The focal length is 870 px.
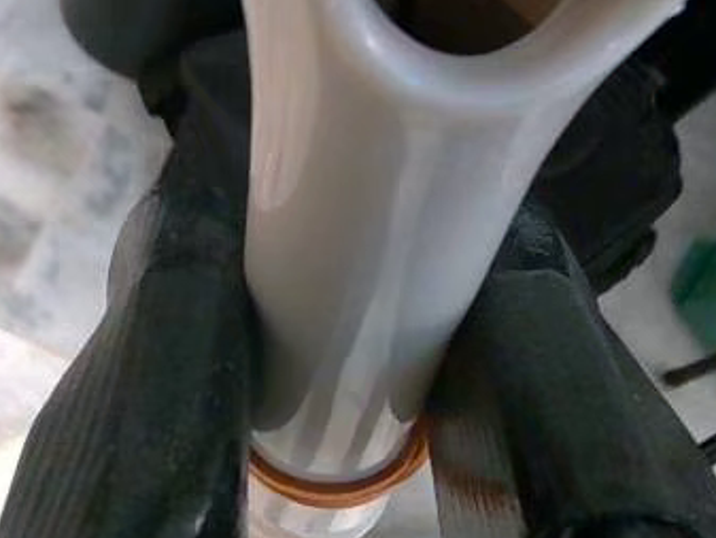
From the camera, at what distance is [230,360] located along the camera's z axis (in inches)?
2.75

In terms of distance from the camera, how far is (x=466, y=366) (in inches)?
3.18

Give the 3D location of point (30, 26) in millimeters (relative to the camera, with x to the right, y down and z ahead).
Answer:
(-375, -277, 940)

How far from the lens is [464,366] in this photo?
8.1cm

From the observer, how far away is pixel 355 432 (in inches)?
3.57

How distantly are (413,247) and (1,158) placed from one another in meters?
0.89

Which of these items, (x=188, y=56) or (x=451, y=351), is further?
(x=188, y=56)

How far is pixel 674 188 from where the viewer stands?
913 millimetres

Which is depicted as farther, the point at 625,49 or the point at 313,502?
the point at 313,502

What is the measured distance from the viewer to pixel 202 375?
0.217 ft

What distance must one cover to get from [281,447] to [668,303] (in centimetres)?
112.9

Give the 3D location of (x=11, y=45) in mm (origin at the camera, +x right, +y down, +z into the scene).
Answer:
(-388, -249, 920)

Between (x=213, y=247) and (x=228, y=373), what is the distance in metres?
0.02

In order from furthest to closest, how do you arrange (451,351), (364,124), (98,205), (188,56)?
(98,205) > (188,56) > (451,351) > (364,124)

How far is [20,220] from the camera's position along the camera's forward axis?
2.785ft

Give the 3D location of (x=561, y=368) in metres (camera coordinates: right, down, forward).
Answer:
(0.016, 0.008, 0.071)

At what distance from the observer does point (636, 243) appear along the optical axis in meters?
0.89

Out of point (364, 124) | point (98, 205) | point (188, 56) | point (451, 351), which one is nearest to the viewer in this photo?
point (364, 124)

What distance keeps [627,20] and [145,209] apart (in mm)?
51

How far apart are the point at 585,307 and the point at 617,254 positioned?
0.81 m

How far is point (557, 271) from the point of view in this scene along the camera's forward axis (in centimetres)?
8.5

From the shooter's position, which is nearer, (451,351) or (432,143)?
(432,143)

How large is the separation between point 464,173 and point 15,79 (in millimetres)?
950
